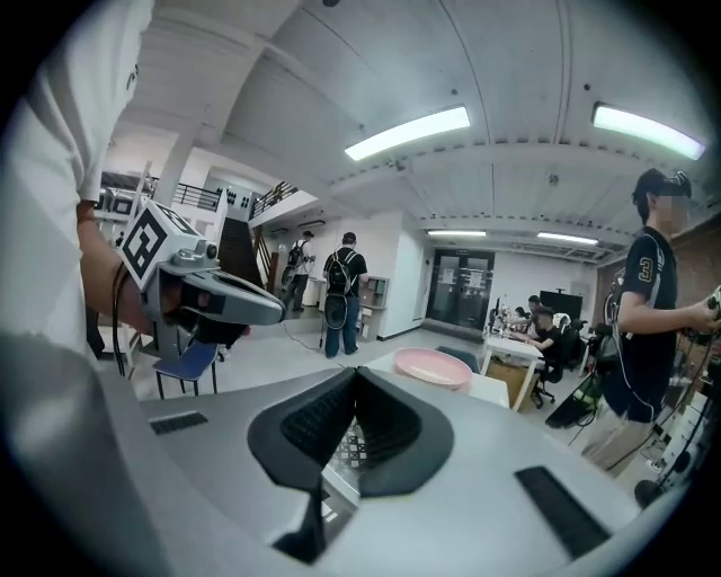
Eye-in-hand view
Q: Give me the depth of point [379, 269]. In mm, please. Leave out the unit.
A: 3587
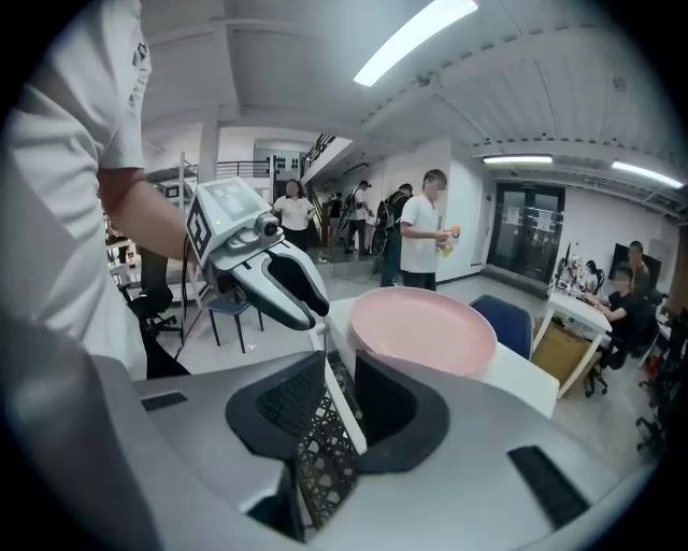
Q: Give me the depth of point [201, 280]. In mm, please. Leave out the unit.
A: 2129
